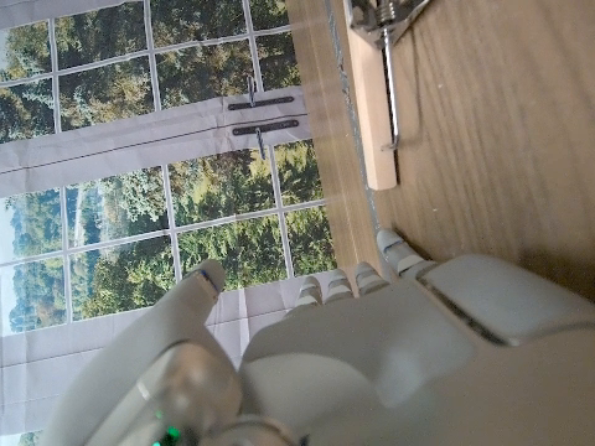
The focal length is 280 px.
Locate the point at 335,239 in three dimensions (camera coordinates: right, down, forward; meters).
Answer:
(0.063, 0.027, 0.472)

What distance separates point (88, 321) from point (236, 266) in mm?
272

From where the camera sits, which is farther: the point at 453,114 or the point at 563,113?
the point at 453,114

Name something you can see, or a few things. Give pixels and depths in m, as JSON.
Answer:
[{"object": "stick", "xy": [372, 105], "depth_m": 0.169}]

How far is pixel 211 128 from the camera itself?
0.52 meters

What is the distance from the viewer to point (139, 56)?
0.54 meters

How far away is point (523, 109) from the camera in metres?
0.09

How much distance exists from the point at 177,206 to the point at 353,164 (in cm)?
35.5

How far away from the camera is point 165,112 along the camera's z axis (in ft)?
1.72

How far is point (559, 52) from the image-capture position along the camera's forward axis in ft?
0.24

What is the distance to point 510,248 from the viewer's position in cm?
10.1

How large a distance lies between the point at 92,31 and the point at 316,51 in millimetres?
508

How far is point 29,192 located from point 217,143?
0.37 meters

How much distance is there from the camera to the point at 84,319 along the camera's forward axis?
1.523 feet

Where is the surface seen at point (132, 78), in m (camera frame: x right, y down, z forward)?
(-0.327, -0.261, 0.534)

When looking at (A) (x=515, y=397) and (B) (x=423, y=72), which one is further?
(B) (x=423, y=72)

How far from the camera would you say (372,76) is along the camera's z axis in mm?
166

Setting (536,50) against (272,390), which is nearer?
(272,390)
